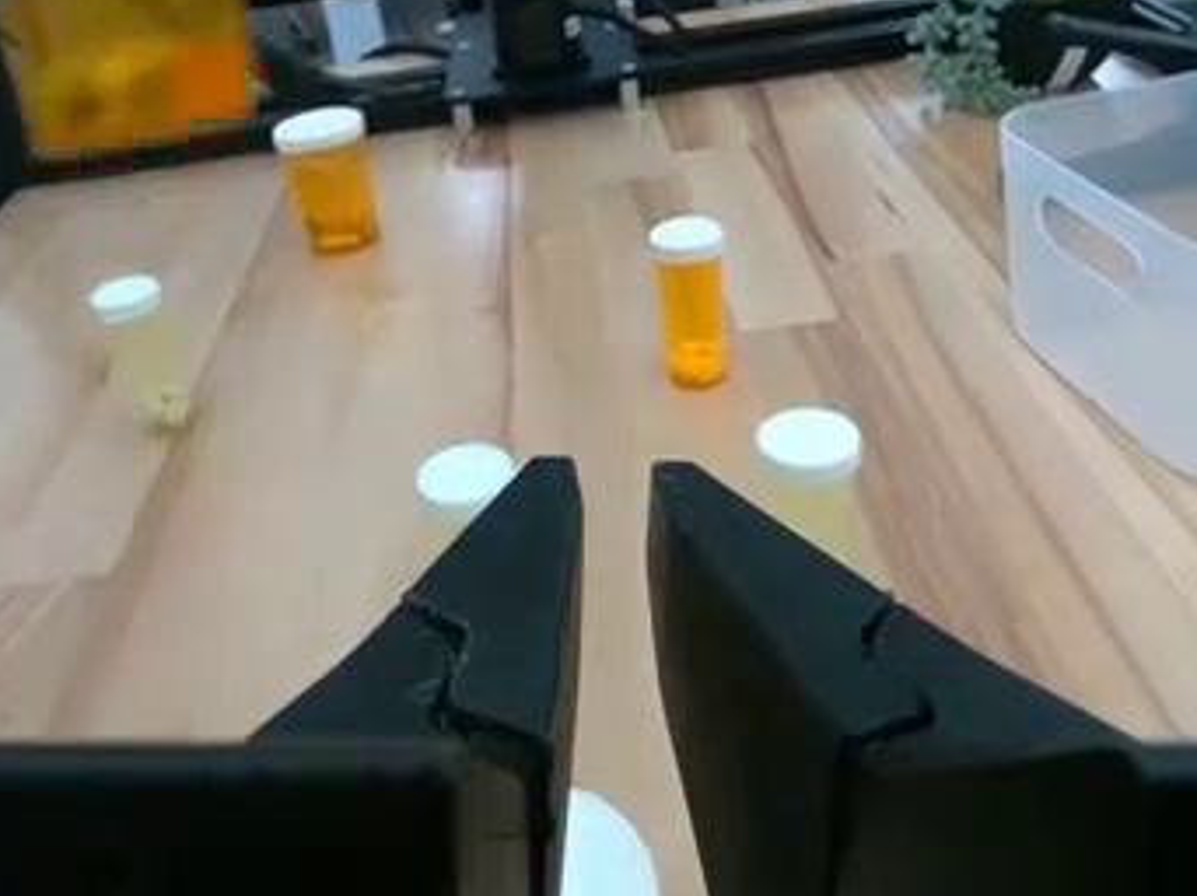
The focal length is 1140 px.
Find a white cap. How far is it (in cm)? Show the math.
Pixel: (810, 439)
Edges: (757, 444), (859, 444)
Size in the image = 859 - 757 = 102 px
Real size ≈ 2.5 cm
Distance = focal length · real size / size in the image = 1140 · 2.5 / 102 = 27.9 cm
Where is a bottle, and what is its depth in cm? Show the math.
Pixel: (124, 302)
Edges: (119, 277), (167, 427)
Size in the image = √((167 - 119)² + (427 - 277)²) = 157 px
Real size ≈ 6.4 cm
Distance = focal length · real size / size in the image = 1140 · 6.4 / 157 = 46.5 cm
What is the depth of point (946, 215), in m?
0.524
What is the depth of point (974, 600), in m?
0.318
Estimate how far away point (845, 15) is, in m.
0.755
